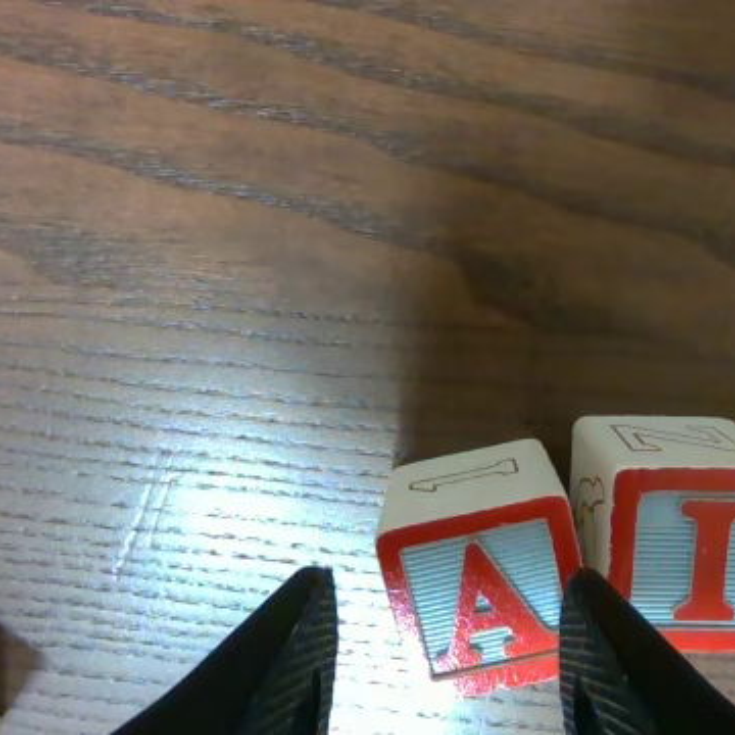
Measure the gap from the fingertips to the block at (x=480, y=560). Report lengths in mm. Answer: 9 mm
